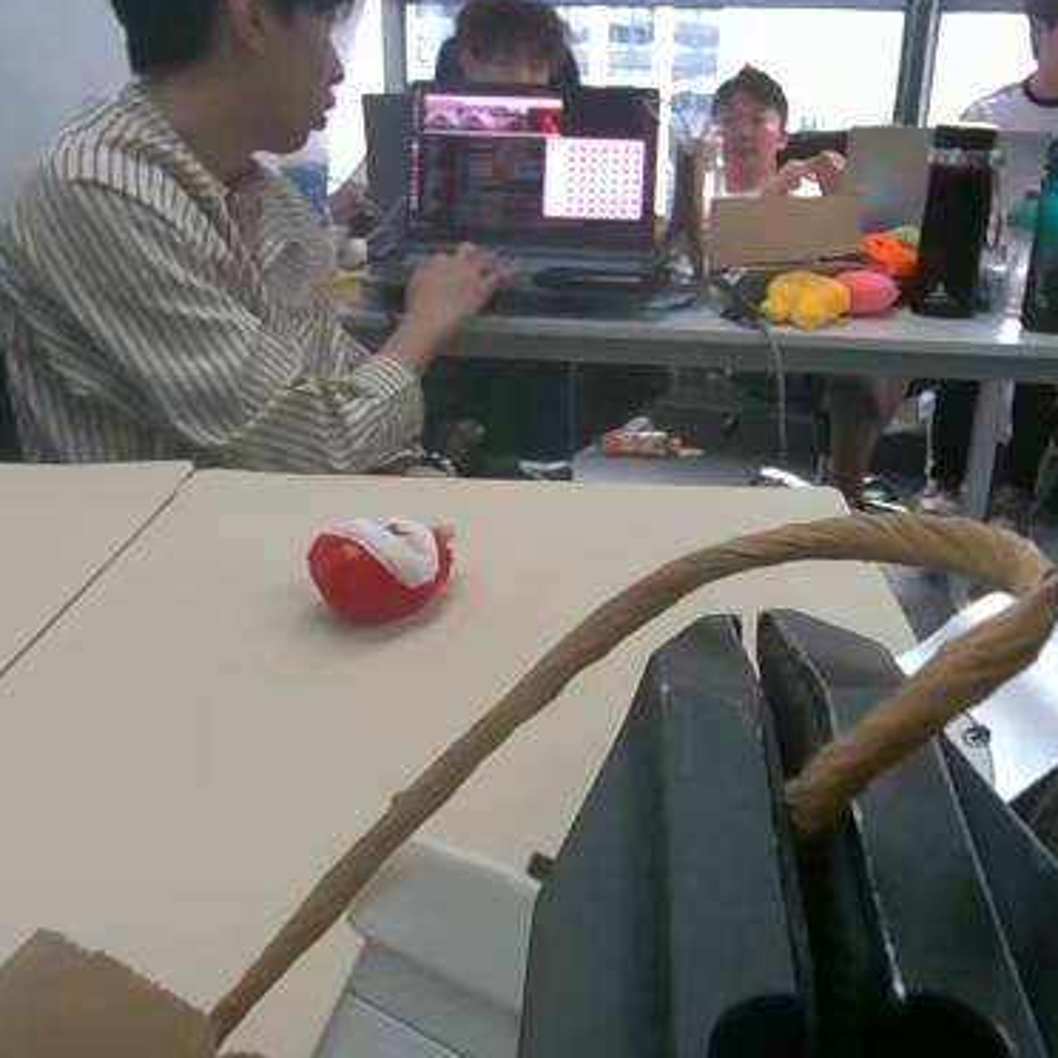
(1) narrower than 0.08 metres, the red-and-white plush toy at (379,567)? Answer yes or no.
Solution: Yes.
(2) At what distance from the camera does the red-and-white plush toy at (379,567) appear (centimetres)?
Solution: Close to 52.0 centimetres.
